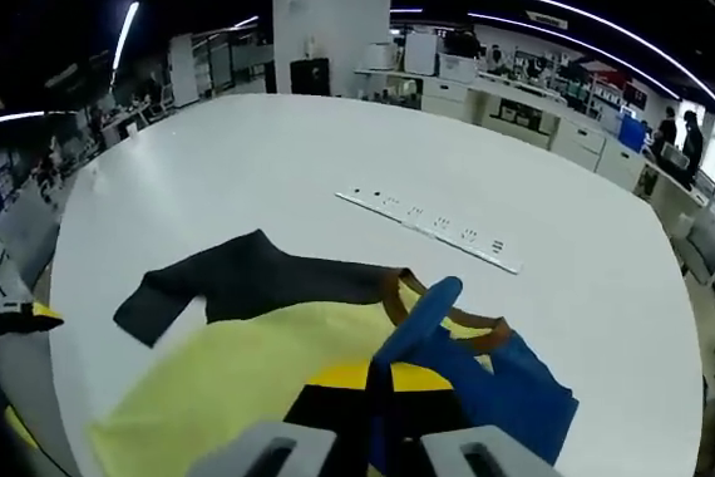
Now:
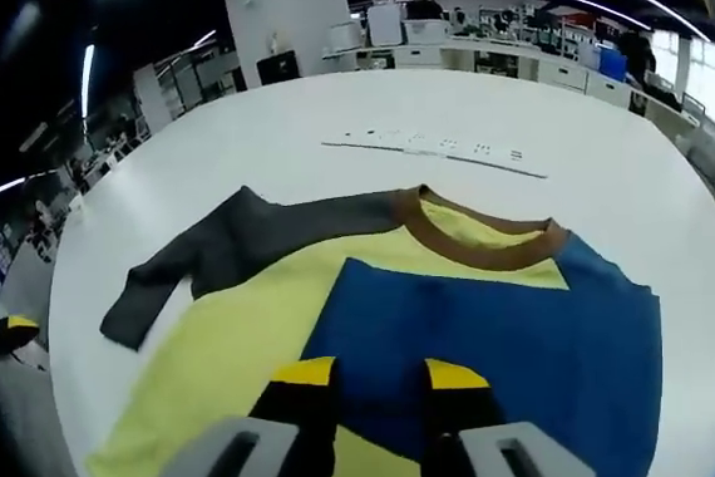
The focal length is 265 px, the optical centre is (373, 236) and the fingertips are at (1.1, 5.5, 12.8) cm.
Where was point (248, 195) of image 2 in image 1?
[261, 238]
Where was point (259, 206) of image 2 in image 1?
[269, 251]
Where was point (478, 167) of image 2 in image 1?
[460, 254]
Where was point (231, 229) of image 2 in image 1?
[242, 265]
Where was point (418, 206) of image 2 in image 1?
[396, 289]
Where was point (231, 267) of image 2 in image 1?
[240, 301]
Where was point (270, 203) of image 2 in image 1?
[278, 250]
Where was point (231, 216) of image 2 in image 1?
[244, 254]
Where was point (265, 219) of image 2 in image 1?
[273, 265]
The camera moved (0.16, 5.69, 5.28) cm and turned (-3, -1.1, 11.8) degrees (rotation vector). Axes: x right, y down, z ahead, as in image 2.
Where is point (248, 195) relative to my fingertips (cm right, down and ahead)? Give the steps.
Match in image 1: (261, 238)
Lens distortion: too large to triangulate
Estimated depth ≈ 24.0 cm
Right of the camera ≈ -12.3 cm
Down from the camera ≈ -4.1 cm
From the fingertips = (right, down, depth) - fingertips = (-12.3, -4.1, 24.0) - (1.1, 5.5, 12.8) = (-13.4, -9.6, 11.2) cm
Would closing now pinch that exact spot? no
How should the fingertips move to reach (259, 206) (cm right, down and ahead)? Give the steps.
Match in image 1: (269, 251)
Lens distortion: too large to triangulate
Estimated depth ≈ 23.4 cm
Right of the camera ≈ -10.8 cm
Down from the camera ≈ -2.9 cm
From the fingertips = (right, down, depth) - fingertips = (-10.8, -2.9, 23.4) - (1.1, 5.5, 12.8) = (-11.9, -8.4, 10.6) cm
Would closing now pinch that exact spot? no
